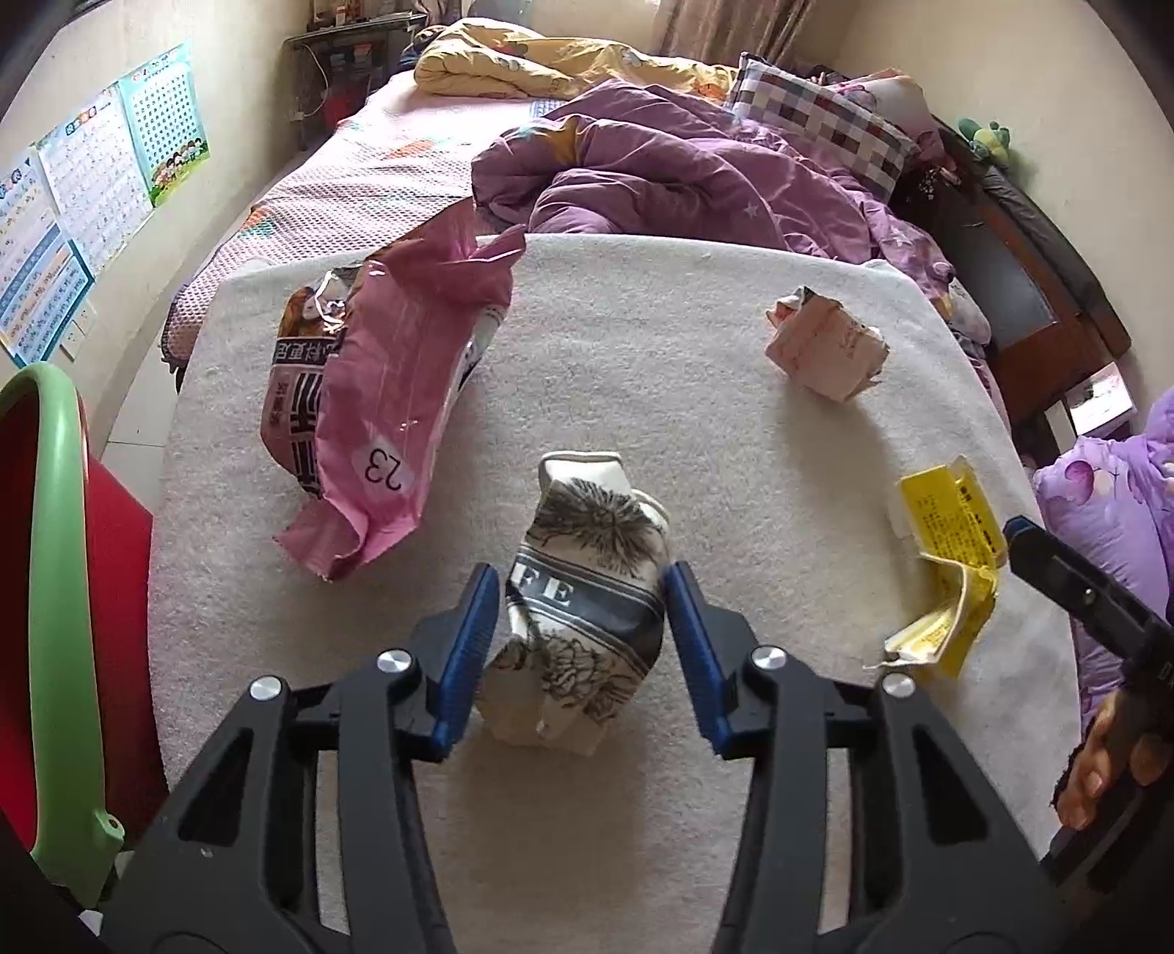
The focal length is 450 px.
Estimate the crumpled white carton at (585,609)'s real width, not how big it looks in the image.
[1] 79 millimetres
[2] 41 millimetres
[2] 41 millimetres
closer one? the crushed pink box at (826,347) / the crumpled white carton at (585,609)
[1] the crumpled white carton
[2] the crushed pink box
[1] the crumpled white carton
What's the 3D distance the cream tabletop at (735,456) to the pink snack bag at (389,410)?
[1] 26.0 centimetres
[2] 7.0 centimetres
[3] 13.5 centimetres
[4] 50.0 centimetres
[3] 13.5 centimetres
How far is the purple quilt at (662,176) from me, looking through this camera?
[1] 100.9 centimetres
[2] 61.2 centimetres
[2] 61.2 centimetres
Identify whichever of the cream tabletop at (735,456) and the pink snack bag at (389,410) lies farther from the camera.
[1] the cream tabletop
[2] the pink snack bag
[1] the cream tabletop
